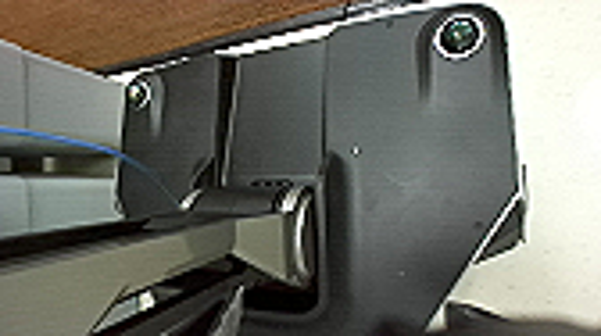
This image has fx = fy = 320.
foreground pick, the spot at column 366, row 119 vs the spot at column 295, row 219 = The spot at column 295, row 219
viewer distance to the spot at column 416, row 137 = 40.3cm
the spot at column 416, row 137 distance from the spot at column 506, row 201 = 12.1cm
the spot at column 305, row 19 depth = 74.4cm
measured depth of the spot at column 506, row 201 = 35.9cm
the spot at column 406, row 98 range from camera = 41.3cm
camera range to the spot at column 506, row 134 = 36.9cm
